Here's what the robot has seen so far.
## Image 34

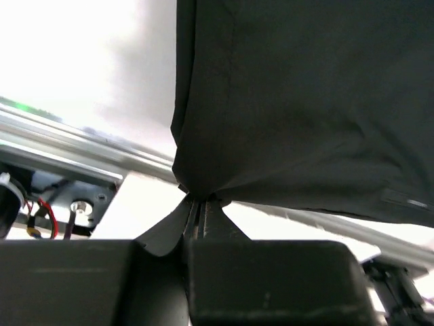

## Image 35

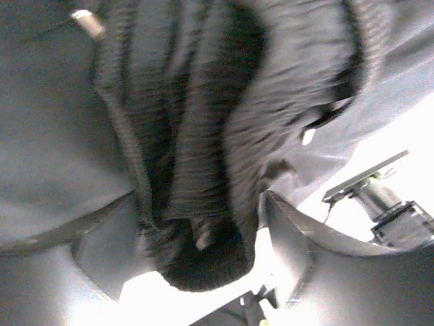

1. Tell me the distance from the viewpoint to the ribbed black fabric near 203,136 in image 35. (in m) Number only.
0.118
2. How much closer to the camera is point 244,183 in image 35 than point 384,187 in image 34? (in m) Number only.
0.145
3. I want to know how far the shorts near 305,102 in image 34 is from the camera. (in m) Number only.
0.197
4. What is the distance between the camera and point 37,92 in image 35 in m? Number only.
0.105
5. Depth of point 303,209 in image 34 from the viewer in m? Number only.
0.278
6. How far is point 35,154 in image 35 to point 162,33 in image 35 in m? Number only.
0.083
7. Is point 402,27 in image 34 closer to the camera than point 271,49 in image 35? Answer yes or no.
No
